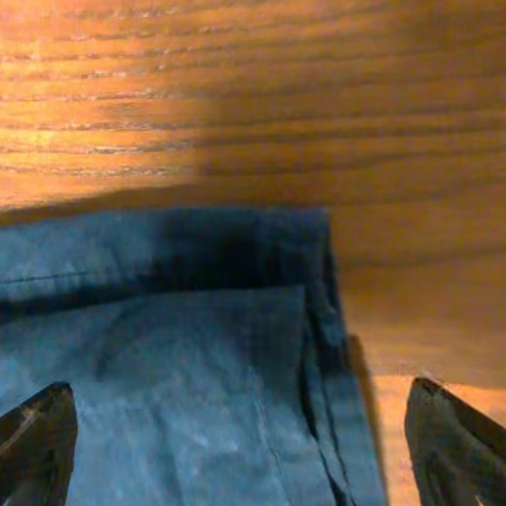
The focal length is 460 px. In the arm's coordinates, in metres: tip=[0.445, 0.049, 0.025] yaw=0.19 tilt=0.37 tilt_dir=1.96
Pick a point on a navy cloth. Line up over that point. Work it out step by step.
Navy cloth: pixel (165, 308)
Where the gripper would land: (246, 371)
Error right in the picture ≈ -0.022 m
Error up in the picture ≈ 0.017 m
Picture right, in the arm's axes = (cos(yaw), sin(yaw)) = (cos(0.19), sin(0.19)) = (0.982, 0.189)
Picture up, in the arm's axes = (-sin(yaw), cos(yaw)) = (-0.189, 0.982)
Move = error right × picture right + error up × picture up = -0.022 × (0.982, 0.189) + 0.017 × (-0.189, 0.982) = (-0.025, 0.013) m
New position = tip + move = (0.445, 0.049) + (-0.025, 0.013) = (0.420, 0.062) m
Length of the move = √((-0.025)² + 0.013²) = 0.028 m
Lined up to begin with (within 0.02 m)? 0.028 ≥ 0.02, so no
